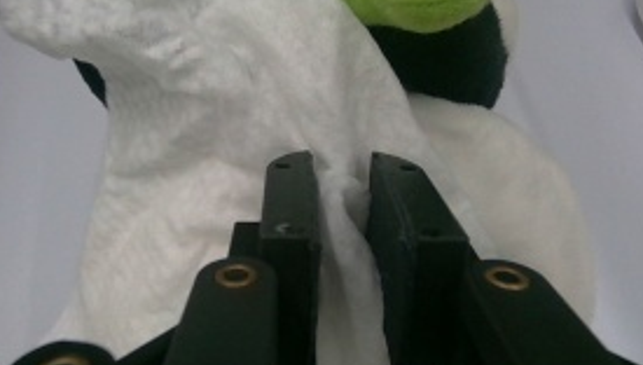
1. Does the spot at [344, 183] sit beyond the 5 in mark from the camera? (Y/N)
N.
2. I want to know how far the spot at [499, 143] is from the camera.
The depth is 11.6 cm.
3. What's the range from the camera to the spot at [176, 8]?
Roughly 10.5 cm from the viewpoint.
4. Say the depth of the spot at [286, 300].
The camera is 7.5 cm from the spot at [286, 300].
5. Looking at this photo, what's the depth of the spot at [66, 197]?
That's 21.2 cm.
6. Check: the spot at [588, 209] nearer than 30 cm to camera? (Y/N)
Y.
